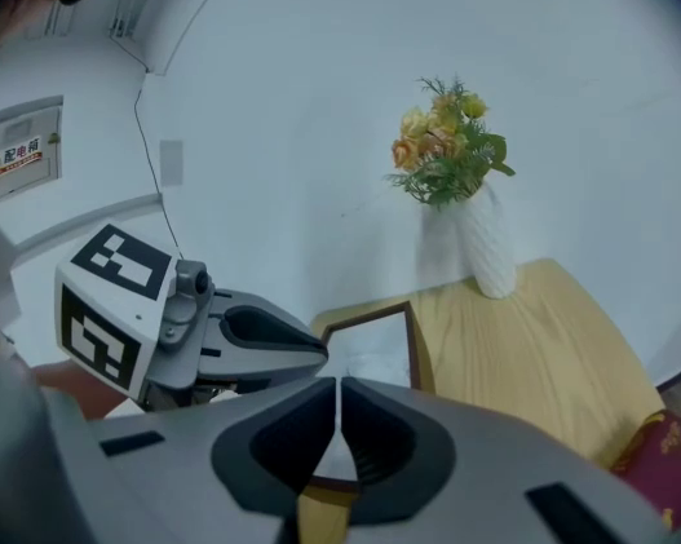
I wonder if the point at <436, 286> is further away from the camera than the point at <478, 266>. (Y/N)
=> Y.
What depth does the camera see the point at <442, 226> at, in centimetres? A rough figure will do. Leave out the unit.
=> 36
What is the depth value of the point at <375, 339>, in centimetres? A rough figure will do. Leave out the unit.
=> 26
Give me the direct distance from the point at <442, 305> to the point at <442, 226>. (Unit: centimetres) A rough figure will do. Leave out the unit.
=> 15
